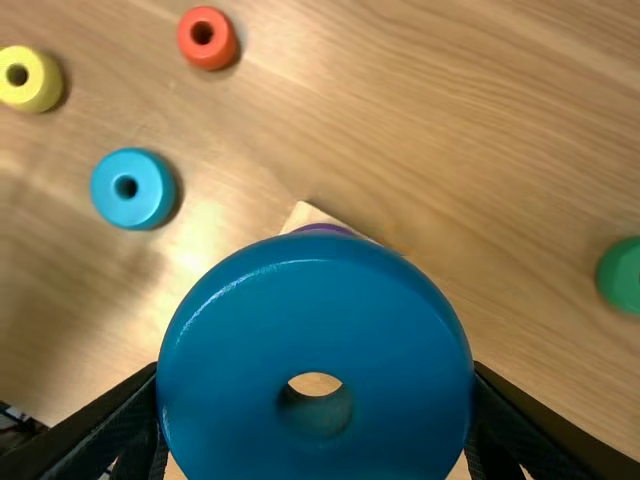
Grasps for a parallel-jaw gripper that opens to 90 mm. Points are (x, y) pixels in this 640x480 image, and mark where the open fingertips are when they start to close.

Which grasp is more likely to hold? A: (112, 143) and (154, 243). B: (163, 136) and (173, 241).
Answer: A

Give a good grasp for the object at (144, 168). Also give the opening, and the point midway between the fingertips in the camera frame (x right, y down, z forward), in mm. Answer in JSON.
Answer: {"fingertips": [[131, 242], [146, 137]], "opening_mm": 83, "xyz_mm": [-137, -40, 302]}

